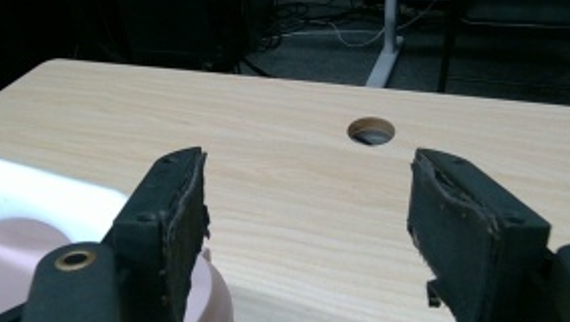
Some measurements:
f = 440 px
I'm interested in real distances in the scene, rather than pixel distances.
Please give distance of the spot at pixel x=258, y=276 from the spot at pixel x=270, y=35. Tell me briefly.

I'd say 181.9 centimetres.

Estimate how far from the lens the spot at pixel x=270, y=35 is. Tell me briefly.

It's about 203.3 centimetres away.

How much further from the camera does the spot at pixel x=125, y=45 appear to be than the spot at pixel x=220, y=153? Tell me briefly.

Something like 123.5 centimetres.

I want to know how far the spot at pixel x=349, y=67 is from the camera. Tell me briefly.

Its depth is about 175.3 centimetres.

